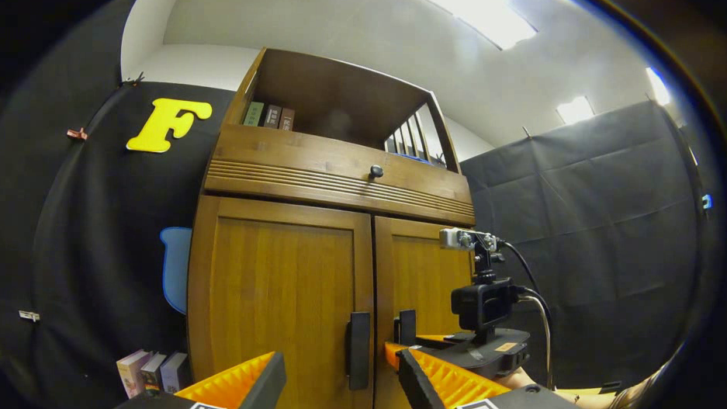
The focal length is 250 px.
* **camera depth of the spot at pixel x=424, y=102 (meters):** 0.868
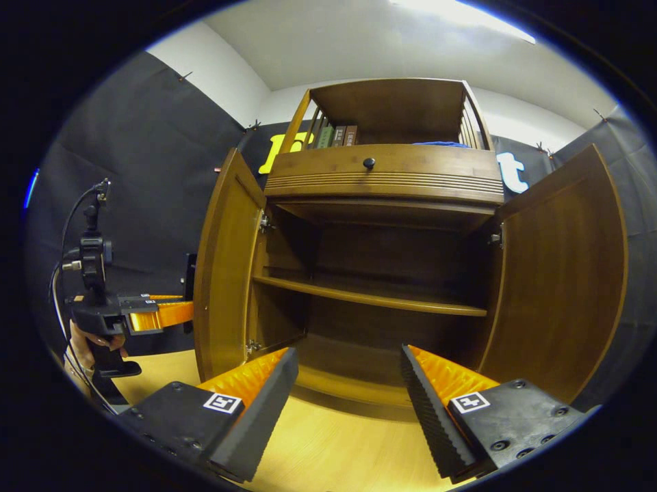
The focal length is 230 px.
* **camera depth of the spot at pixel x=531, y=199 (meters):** 0.215
